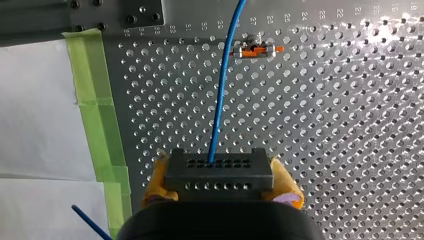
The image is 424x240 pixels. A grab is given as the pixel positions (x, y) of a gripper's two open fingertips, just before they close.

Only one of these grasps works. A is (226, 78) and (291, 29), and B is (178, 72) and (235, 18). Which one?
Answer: A

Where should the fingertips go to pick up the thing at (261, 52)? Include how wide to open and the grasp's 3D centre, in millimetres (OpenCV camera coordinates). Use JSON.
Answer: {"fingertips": [[252, 32], [255, 69]], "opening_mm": 30, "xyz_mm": [34, -65, 252]}

